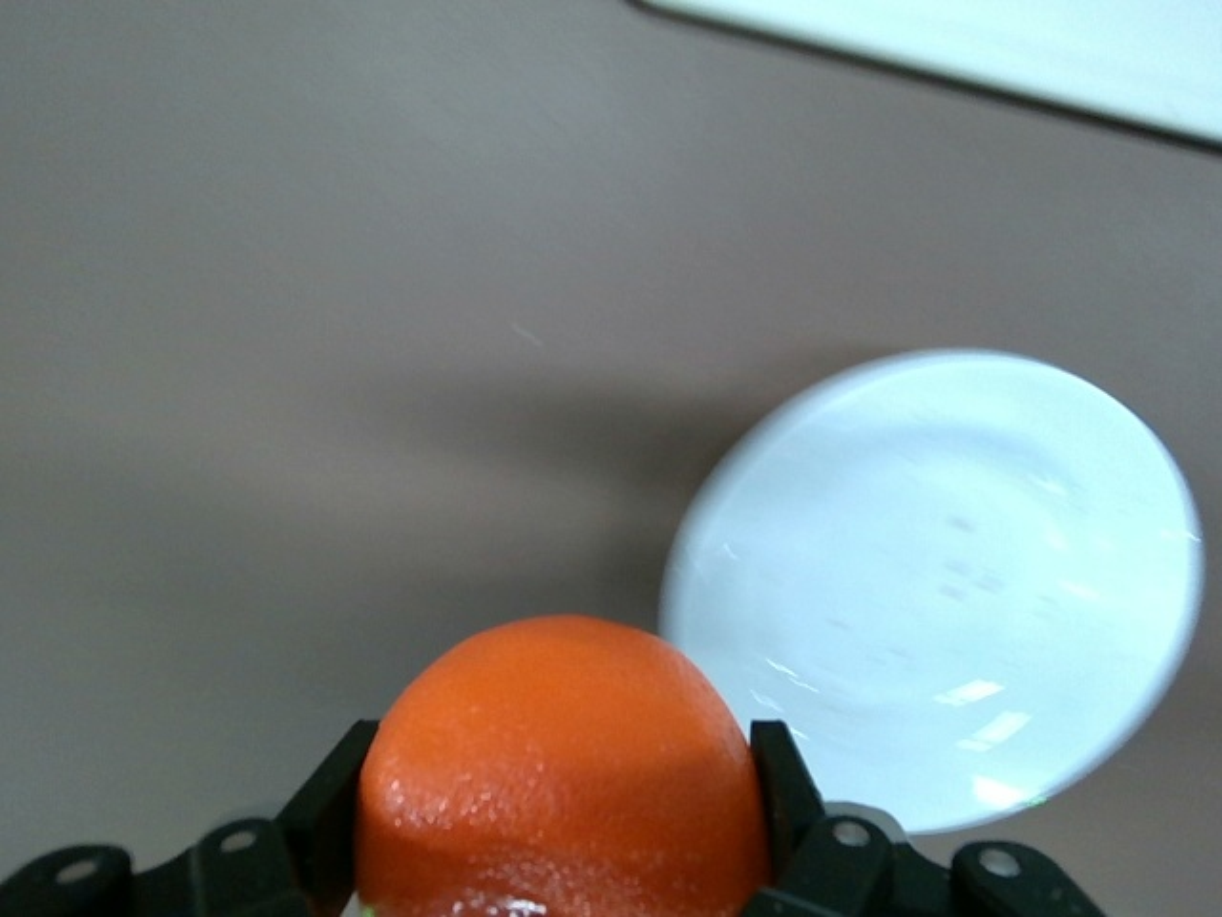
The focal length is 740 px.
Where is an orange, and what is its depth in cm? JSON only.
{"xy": [562, 772], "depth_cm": 11.3}
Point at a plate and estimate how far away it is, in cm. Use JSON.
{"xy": [936, 568], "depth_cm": 32.8}
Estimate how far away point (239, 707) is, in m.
0.35
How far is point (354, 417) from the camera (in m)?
0.31
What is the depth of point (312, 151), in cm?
28.1
